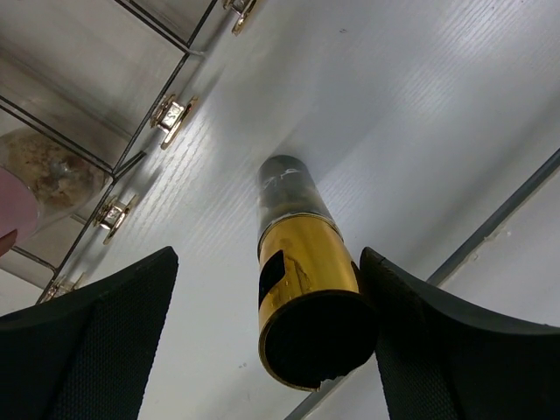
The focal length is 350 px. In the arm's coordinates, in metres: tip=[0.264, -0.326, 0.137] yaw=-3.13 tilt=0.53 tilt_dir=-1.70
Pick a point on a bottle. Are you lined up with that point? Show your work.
Bottle: pixel (302, 289)
Spot straight below the gripper: (266, 251)
Offset right in the image ~ 0.010 m
Offset up in the image ~ 0.008 m, after correcting for the viewing angle (in raw pixels, the point is below the landing spot)
Image right, in the arm's axes = (cos(yaw), sin(yaw)) = (cos(-3.13), sin(-3.13)) = (-1.000, -0.012)
Image up, in the arm's axes = (-sin(yaw), cos(yaw)) = (0.012, -1.000)
Move = offset right * image right + offset up * image up = 0.010 * (-1.000, -0.012) + 0.008 * (0.012, -1.000) = (-0.010, -0.008) m
Target = tip + move = (0.264, -0.326) + (-0.010, -0.008) = (0.254, -0.334) m
Length of the move = sqrt((-0.010)**2 + (-0.008)**2) = 0.013 m
Lined up (within 0.02 m)? 0.013 < 0.02, so yes
